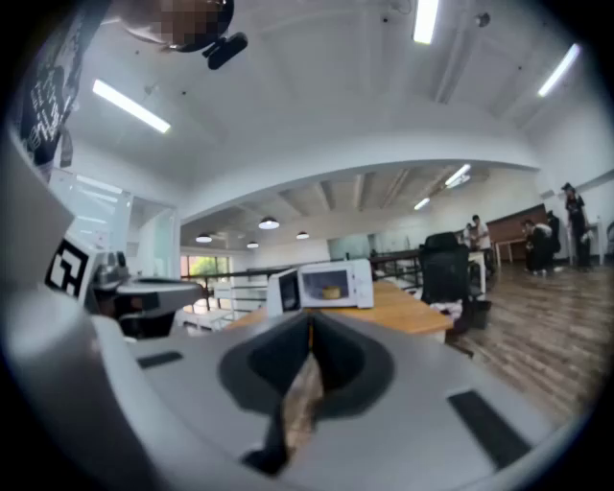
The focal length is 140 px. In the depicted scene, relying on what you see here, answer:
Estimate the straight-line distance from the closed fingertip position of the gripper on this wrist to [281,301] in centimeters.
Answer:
45.3

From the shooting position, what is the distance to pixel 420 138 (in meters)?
1.525

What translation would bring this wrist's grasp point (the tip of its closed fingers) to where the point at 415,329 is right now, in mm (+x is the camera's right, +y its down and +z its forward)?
(383, 273, 296)

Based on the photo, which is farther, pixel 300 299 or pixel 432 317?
pixel 300 299

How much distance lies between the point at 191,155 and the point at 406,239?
7.652 metres

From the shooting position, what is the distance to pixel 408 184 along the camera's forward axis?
4504mm

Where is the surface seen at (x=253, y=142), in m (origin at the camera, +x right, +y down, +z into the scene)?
(-1.035, -1.740, 2.198)

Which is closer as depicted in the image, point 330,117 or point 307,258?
point 330,117

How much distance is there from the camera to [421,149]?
1508mm

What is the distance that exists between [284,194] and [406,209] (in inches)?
202.62

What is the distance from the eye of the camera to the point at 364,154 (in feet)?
5.563

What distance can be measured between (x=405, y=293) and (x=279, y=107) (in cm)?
322.4

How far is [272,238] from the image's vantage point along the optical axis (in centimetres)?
660.3

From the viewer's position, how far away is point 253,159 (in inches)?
83.85

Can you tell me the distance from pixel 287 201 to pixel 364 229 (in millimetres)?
3372

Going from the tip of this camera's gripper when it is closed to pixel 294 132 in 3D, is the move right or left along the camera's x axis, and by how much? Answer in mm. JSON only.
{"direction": "left", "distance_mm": 277}

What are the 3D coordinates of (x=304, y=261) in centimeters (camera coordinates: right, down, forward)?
(-29.8, 94.8, 615.5)

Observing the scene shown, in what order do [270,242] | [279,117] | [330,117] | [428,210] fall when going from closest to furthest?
[330,117]
[279,117]
[428,210]
[270,242]

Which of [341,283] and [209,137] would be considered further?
[209,137]

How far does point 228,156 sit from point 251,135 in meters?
0.591

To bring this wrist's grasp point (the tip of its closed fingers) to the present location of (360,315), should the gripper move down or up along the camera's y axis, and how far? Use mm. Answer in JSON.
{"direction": "down", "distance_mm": 325}

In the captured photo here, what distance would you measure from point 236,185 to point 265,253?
4.802 m

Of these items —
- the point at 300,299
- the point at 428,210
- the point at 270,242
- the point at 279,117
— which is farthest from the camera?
the point at 270,242

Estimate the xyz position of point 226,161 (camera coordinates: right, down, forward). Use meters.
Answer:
(-1.599, -1.472, 2.301)

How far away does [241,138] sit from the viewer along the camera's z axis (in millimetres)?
2303

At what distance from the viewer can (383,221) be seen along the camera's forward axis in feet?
18.963

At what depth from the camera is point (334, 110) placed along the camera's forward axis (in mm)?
1895
